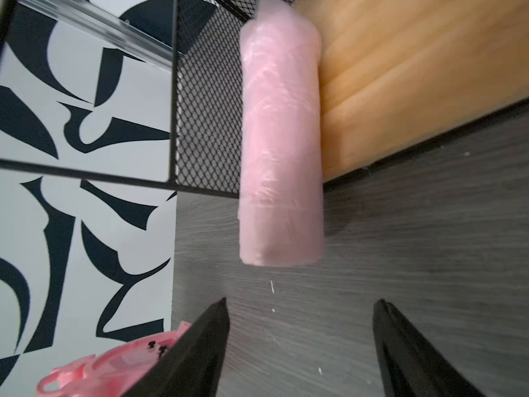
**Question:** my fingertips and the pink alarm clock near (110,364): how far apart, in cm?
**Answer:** 24.4

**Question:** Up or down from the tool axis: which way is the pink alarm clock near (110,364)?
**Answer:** down

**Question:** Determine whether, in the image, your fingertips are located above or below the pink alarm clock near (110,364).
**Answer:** above

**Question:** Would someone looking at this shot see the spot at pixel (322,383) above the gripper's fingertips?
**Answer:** no

